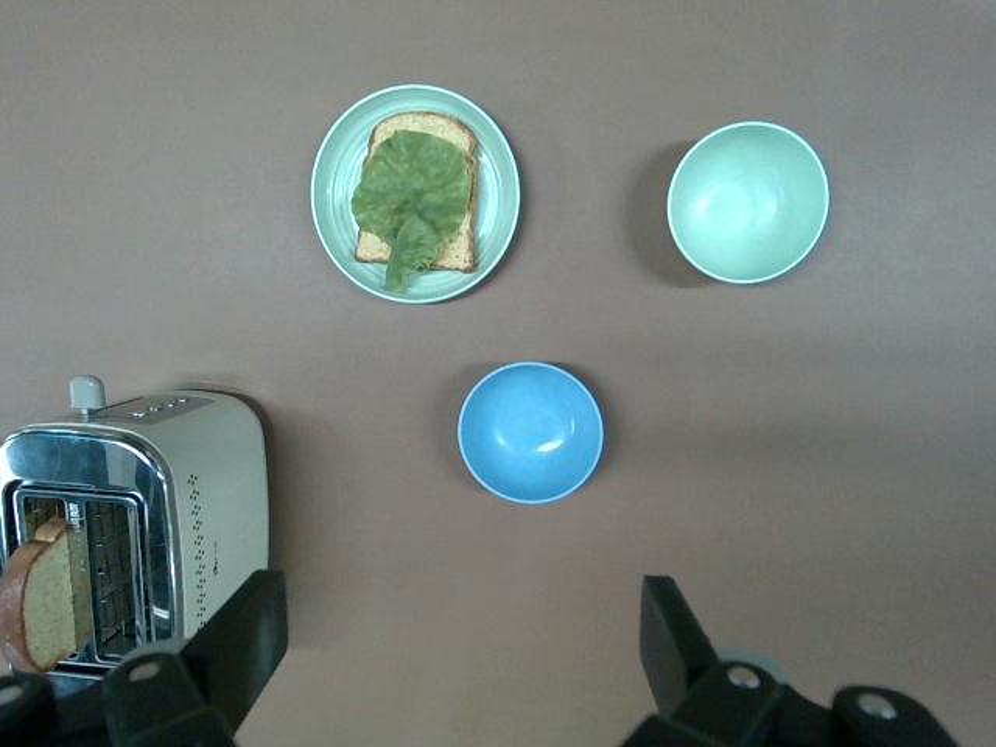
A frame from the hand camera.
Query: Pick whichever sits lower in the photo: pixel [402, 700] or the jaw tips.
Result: pixel [402, 700]
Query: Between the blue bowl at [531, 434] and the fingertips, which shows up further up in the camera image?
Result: the blue bowl at [531, 434]
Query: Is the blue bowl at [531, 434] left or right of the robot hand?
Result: right
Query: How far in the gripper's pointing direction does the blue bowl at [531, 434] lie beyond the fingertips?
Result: 446 millimeters
